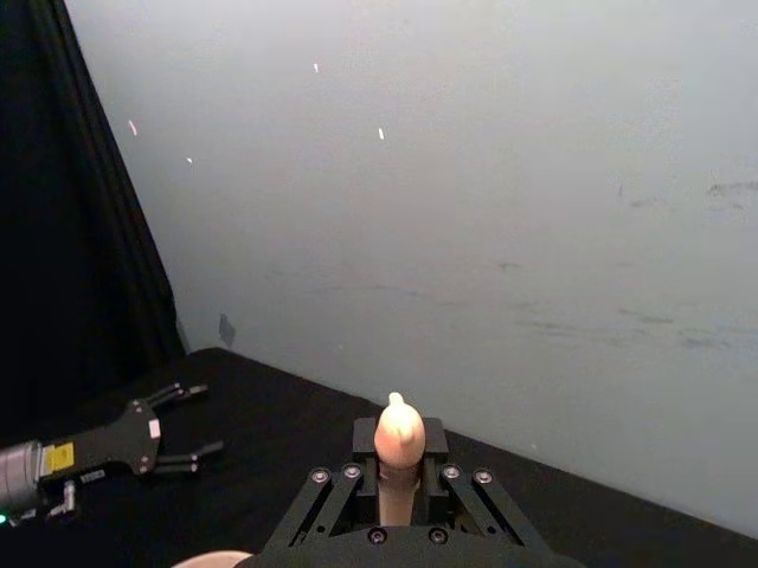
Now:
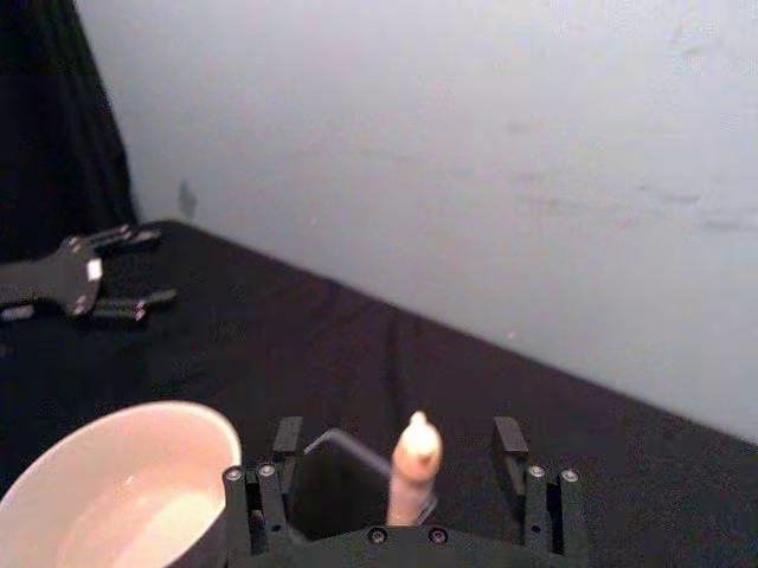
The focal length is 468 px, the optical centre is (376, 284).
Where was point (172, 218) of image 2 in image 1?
[213, 346]
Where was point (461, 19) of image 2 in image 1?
[445, 182]
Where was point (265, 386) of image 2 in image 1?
hidden
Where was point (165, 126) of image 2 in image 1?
[204, 268]
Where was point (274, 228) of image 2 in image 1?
[306, 353]
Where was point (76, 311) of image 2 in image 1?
[141, 470]
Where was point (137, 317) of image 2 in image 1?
[192, 469]
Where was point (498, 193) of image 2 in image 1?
[499, 319]
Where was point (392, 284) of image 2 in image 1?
[418, 401]
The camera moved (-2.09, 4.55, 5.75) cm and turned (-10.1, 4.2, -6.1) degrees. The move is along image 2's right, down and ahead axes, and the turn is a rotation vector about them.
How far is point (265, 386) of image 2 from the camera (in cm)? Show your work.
Match in image 1: hidden, so can't triangulate
Depth by eye ~ 44.5 cm
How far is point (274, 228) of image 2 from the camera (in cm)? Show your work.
Match in image 1: (306, 353)
Lens distortion: small
Without the rotation = (306, 353) rotated by (10.1, -4.2, 6.1) degrees = (269, 261)
Shift in y = 261 - 228 = 33 px
Pixels from centre = 261 - 284 = -23 px
Depth = (focal length * move down - pixels from centre * move ahead) / shift = (468 * 4.55 - (-23) * 5.75) / 33 = (2129.4 - (-132.25)) / 33 = 2261.65 / 33 = 68.5 cm
